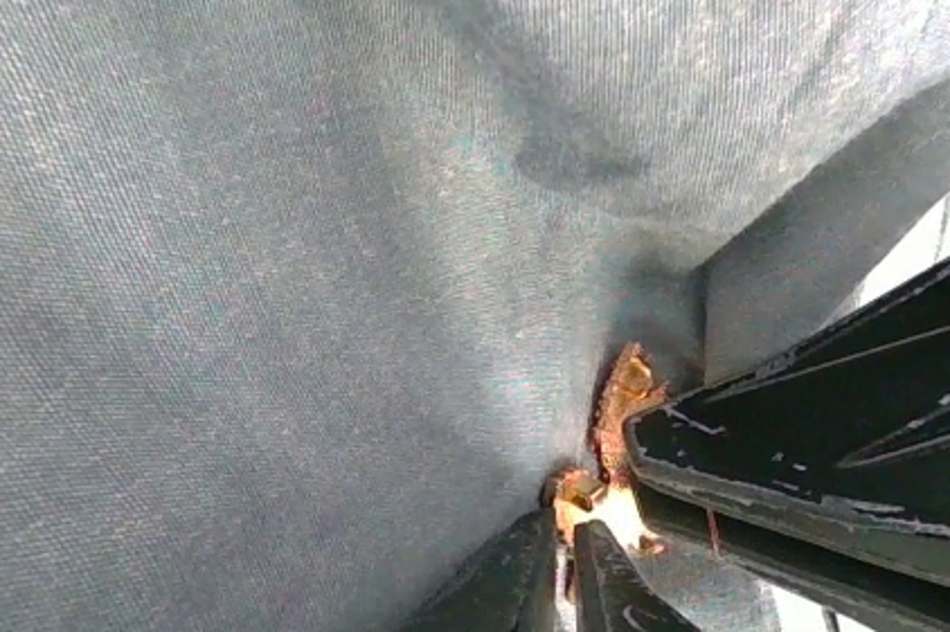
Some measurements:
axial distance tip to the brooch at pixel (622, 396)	2cm
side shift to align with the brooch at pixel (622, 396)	Right: 1cm
